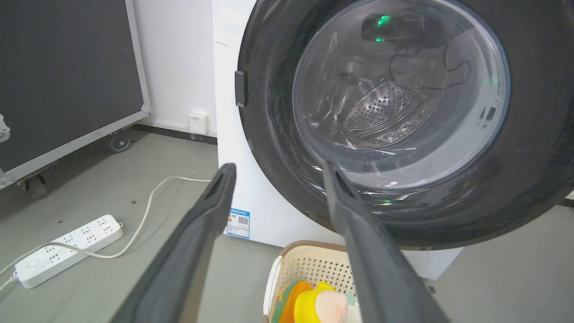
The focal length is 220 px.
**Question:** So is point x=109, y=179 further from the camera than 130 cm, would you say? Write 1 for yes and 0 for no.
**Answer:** 0

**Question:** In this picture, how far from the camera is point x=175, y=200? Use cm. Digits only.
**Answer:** 80.3

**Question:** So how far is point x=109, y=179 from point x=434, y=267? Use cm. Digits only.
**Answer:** 116.4

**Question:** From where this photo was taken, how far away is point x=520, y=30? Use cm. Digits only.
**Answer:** 27.8

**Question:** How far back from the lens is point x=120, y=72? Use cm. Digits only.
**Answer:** 89.6

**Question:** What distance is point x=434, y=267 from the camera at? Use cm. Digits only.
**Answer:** 55.2

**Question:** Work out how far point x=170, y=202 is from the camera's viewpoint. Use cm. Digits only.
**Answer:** 78.9

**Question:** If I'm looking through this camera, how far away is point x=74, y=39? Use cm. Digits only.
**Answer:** 69.1

